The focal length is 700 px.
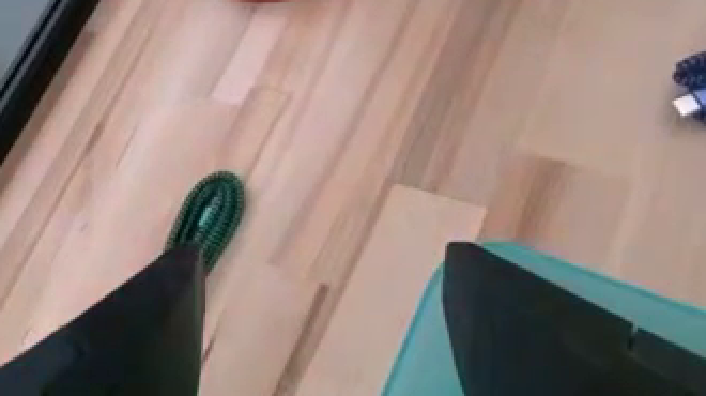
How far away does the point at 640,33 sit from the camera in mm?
287

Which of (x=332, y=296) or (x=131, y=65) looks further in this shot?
(x=131, y=65)

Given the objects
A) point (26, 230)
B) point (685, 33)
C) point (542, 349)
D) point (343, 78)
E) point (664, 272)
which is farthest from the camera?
point (26, 230)

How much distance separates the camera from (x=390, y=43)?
33.1 centimetres

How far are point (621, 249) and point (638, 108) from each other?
2.24 inches

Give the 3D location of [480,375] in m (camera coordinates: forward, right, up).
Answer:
(0.096, 0.016, -0.023)

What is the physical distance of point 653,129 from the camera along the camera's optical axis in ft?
0.884

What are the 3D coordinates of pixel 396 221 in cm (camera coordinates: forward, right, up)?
(29.2, 1.7, -0.9)

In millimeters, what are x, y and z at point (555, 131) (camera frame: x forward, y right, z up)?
(283, 78, 27)

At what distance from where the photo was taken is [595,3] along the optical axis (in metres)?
0.300

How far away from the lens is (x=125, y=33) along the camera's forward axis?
0.410 m

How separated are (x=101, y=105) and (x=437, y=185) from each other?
212 mm

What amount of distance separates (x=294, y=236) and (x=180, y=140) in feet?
0.306

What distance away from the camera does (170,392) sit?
0.267 ft

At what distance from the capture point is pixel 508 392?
89mm

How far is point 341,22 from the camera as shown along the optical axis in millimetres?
349

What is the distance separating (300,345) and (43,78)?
257 millimetres

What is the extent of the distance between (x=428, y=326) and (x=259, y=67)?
0.198 metres

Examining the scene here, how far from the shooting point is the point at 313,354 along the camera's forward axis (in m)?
0.281

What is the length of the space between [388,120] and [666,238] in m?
0.120

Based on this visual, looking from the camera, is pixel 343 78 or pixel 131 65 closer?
pixel 343 78

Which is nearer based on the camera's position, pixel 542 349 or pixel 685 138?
pixel 542 349

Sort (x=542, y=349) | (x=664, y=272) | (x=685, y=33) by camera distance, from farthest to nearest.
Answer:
(x=685, y=33), (x=664, y=272), (x=542, y=349)
